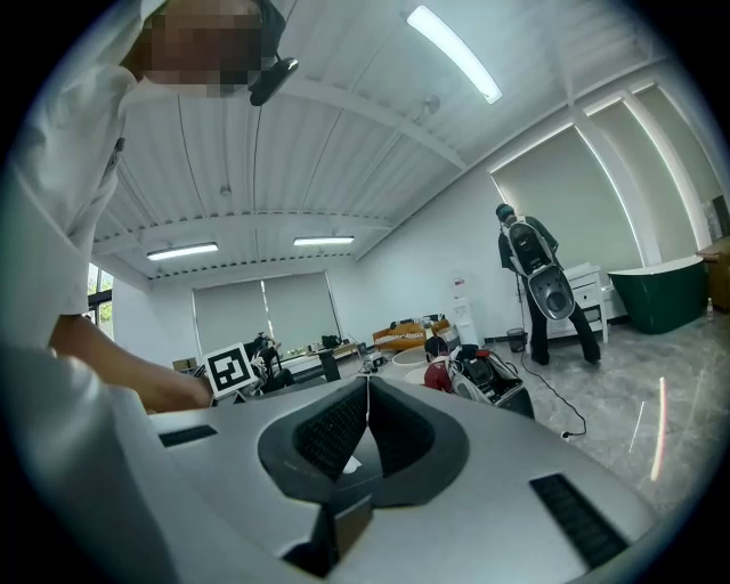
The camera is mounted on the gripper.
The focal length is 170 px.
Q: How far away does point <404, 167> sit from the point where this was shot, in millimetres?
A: 2231mm
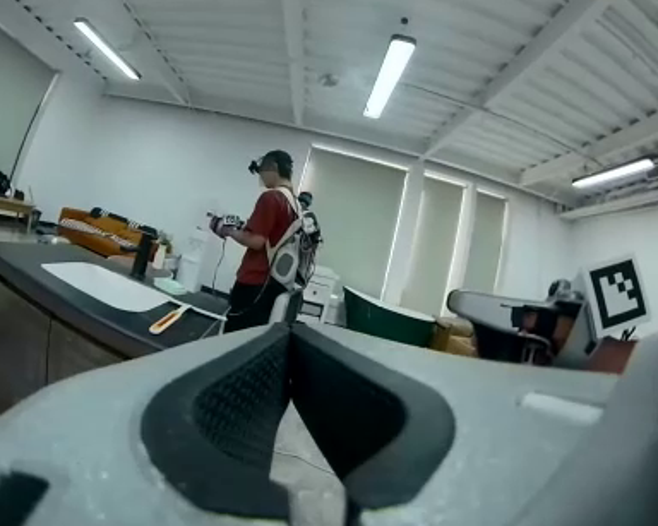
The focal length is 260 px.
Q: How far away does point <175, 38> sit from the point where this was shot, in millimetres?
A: 1898mm
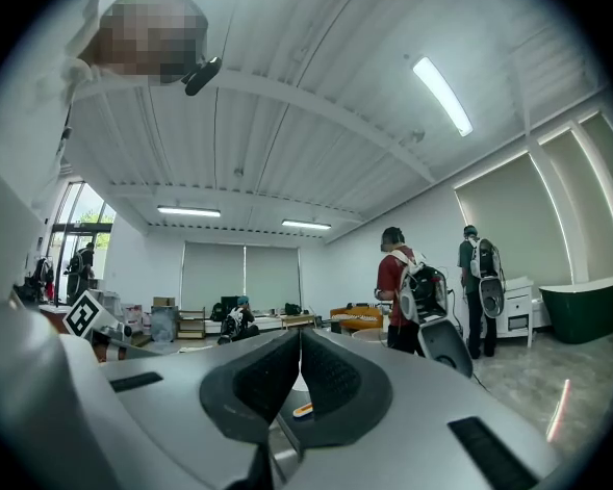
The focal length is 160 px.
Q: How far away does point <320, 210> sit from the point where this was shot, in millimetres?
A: 3491mm
